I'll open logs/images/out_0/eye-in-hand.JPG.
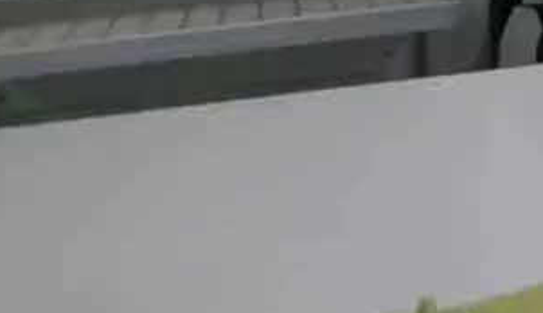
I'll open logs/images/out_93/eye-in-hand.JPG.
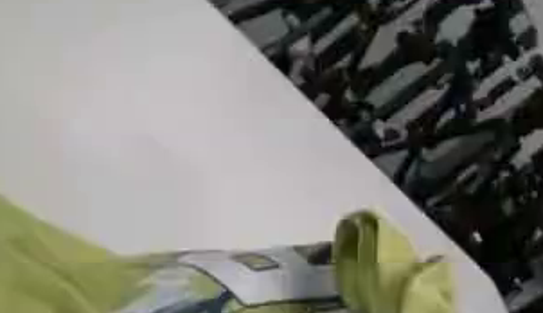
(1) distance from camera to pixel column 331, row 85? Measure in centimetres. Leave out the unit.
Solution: 126.7
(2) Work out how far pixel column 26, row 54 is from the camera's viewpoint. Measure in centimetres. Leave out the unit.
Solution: 35.5
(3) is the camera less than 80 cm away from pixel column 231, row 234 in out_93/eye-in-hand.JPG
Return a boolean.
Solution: True
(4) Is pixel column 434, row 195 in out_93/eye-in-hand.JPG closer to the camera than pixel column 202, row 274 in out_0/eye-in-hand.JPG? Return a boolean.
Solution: False
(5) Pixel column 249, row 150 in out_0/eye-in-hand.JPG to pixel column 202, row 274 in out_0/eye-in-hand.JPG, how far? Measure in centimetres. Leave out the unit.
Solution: 12.6
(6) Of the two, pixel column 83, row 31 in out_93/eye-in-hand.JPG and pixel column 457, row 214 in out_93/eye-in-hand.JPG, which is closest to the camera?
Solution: pixel column 83, row 31 in out_93/eye-in-hand.JPG
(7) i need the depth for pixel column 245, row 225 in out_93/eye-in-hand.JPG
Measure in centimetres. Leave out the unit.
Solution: 42.1
